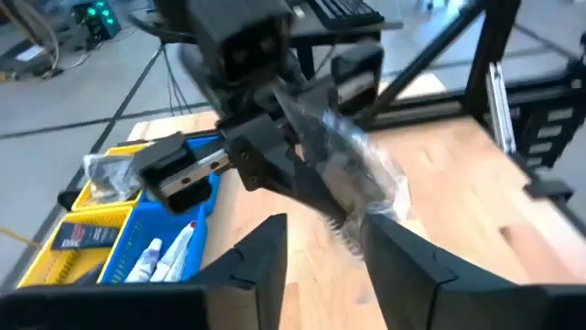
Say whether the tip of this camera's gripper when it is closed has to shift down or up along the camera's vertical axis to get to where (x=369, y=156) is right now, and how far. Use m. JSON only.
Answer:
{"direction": "up", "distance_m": 0.024}

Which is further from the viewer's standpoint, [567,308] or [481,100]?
[481,100]

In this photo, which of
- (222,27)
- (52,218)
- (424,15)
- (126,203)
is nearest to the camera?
(222,27)

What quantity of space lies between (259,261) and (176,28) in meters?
0.194

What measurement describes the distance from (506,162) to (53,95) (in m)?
3.722

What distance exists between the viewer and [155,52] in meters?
3.356

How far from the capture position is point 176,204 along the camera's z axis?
20.4 cm

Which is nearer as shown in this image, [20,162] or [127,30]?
[20,162]

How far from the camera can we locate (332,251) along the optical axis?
414 millimetres

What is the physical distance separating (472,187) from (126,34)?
4.766 meters

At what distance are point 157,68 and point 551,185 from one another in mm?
3318

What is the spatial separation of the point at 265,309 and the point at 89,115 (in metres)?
3.049

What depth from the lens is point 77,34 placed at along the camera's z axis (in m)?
3.629

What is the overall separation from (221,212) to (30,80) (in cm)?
412.1

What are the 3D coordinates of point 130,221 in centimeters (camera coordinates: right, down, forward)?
(-24.1, 7.8, 43.0)

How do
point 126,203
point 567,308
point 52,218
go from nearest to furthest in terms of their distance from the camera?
point 567,308 < point 126,203 < point 52,218

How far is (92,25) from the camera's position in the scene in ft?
12.244

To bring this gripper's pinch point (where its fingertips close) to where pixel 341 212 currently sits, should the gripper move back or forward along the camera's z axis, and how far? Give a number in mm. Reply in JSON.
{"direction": "forward", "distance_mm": 43}

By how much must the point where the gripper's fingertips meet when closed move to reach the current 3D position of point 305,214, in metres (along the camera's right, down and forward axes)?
(0.005, 0.053, 0.357)

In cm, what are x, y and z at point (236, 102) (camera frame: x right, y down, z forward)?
(-3.8, -4.2, 19.1)

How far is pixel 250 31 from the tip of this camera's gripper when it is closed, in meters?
0.113

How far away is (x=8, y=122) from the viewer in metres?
2.623

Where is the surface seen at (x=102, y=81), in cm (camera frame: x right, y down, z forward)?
(-197.9, -88.8, 300.6)

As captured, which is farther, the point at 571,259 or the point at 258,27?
the point at 571,259

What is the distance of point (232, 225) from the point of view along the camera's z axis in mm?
469

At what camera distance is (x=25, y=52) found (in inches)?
137.31

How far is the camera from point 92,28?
3.752 metres
